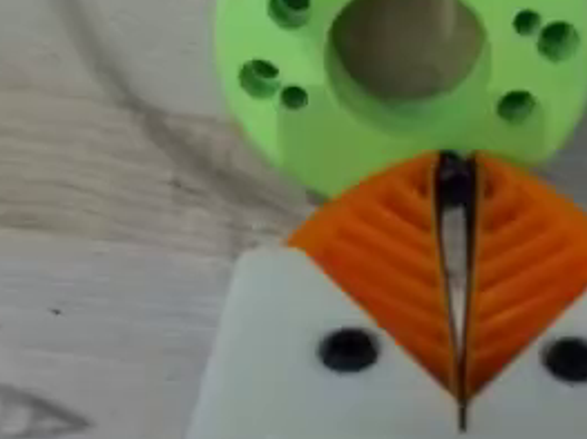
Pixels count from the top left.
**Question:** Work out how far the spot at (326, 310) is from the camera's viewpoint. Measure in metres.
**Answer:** 0.151 m

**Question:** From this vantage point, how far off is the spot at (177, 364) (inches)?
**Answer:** 10.7 in

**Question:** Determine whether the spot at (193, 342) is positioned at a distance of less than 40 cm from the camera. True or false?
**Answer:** true

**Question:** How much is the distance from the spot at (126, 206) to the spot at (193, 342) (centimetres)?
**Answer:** 5.1 cm

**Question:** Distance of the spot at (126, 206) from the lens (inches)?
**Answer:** 9.5 in

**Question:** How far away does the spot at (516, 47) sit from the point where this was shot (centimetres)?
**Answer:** 17.8 cm

